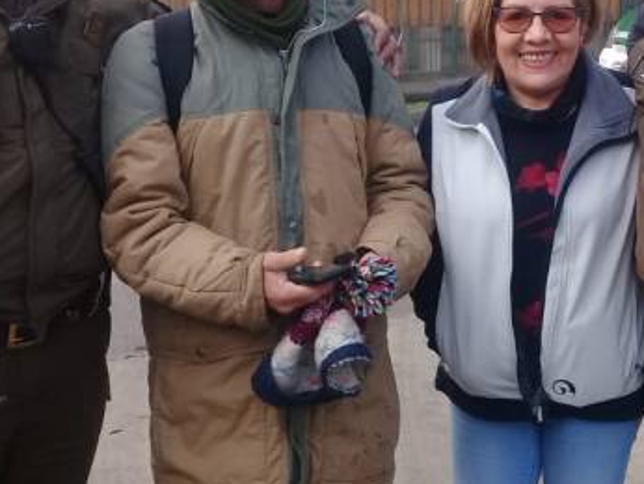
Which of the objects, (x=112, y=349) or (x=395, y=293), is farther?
(x=112, y=349)

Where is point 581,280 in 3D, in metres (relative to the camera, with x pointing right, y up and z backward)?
(0.56, -0.08, -2.62)

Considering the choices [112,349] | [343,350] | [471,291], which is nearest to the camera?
[343,350]

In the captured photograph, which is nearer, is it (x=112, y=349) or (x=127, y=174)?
(x=127, y=174)

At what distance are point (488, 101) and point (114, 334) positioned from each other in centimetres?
387

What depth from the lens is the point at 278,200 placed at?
243 centimetres

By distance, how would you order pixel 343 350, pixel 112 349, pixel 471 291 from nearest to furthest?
pixel 343 350
pixel 471 291
pixel 112 349

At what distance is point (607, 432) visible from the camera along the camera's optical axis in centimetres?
271

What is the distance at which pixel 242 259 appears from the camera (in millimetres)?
2295

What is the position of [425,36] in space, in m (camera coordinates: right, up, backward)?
(1.35, 2.69, -15.94)

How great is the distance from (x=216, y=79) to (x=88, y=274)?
0.48m

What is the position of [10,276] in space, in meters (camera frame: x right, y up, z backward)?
(-0.61, -0.07, -2.45)

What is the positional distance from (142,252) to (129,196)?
11cm

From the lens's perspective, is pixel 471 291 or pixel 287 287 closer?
pixel 287 287

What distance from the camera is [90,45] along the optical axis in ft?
8.48

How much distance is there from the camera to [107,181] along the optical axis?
2.51 metres

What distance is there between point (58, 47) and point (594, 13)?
1171mm

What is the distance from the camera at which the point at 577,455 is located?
8.92 feet

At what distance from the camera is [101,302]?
8.85 feet

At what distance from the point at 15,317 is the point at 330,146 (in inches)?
27.9

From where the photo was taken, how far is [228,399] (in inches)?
96.5

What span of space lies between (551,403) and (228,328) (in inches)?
29.7

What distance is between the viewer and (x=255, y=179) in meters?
2.41
